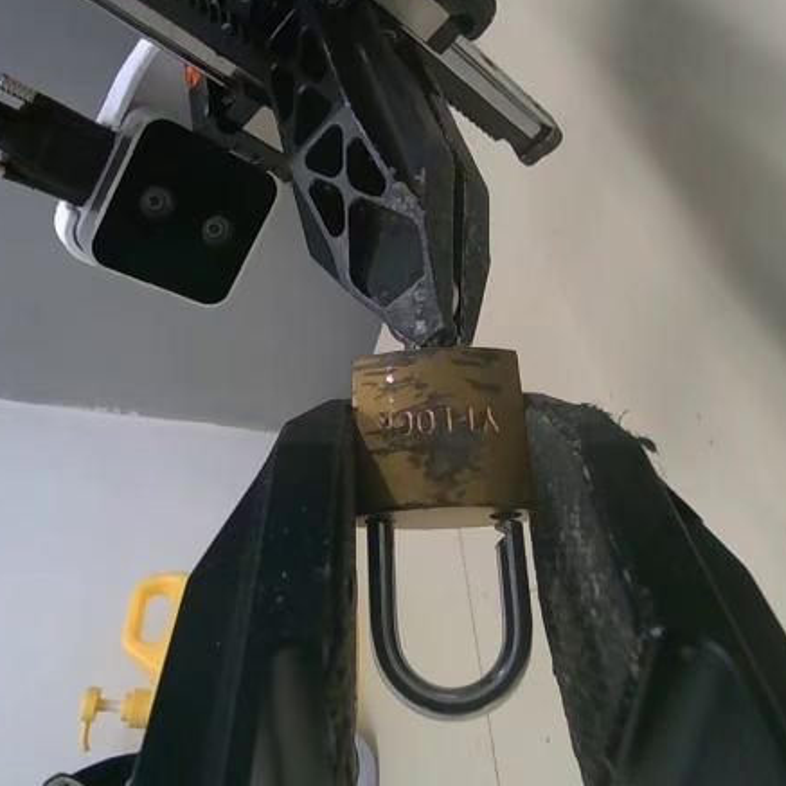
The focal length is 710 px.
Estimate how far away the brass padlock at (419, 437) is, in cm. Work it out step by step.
True size ~ 2.1 cm
Opposite edges: (361, 440), (523, 434)
Size in the image = sqrt((523 - 361)**2 + (440 - 434)**2) = 162 px
Depth = focal length * true size / size in the image = 710 * 2.1 / 162 = 9.2 cm
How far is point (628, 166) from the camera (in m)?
0.279
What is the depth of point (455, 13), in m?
0.134
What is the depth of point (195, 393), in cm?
81.8
